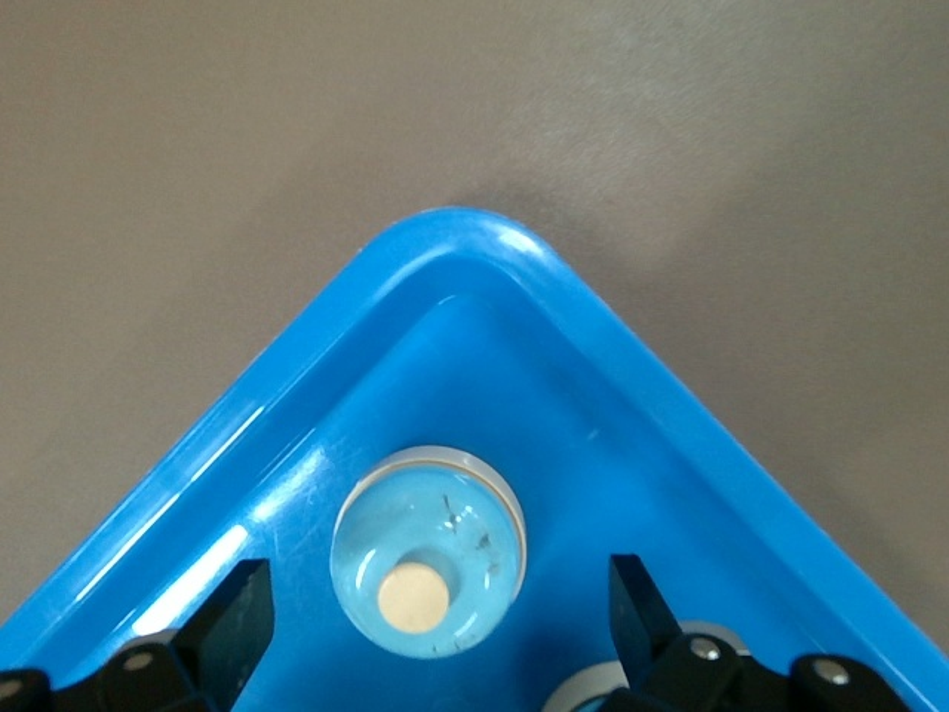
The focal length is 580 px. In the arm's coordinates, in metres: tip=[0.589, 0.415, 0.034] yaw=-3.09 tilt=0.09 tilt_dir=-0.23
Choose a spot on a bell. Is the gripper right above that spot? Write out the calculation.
Bell: at (427, 554)
Going straight down, the gripper lands at: (440, 567)
Offset right in the picture ≈ -0.003 m
Offset up in the picture ≈ 0.006 m
Picture right, in the arm's axes = (cos(yaw), sin(yaw)) = (cos(-3.09), sin(-3.09)) = (-0.999, -0.052)
Picture up, in the arm's axes = (-sin(yaw), cos(yaw)) = (0.052, -0.999)
Move = offset right × picture right + offset up × picture up = -0.003 × (-0.999, -0.052) + 0.006 × (0.052, -0.999) = (0.003, -0.006) m
Goal = tip + move = (0.589, 0.415) + (0.003, -0.006) = (0.592, 0.409) m
Length of the move = √(0.003² + (-0.006)²) = 0.007 m
Lined up (within 0.02 m)? 0.007 < 0.02, so yes
